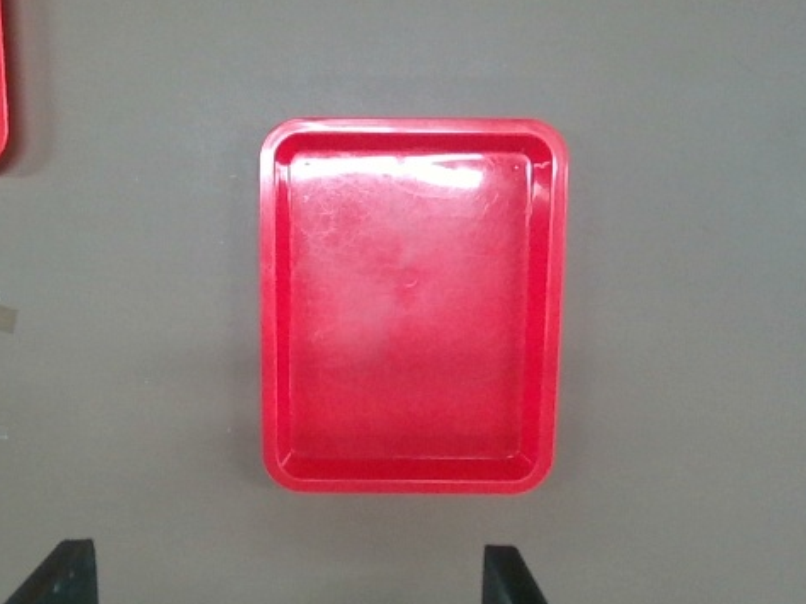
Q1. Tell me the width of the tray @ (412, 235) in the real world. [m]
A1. approx. 0.265 metres

